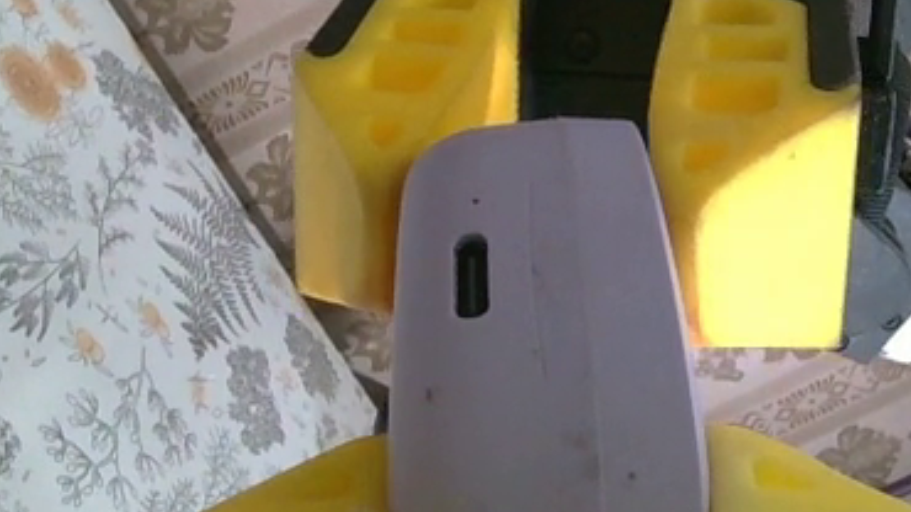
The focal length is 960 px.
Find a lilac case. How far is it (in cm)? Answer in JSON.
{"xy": [537, 363], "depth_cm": 7.6}
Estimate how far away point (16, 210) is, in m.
0.418
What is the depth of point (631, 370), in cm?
7.6
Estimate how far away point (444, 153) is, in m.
0.094
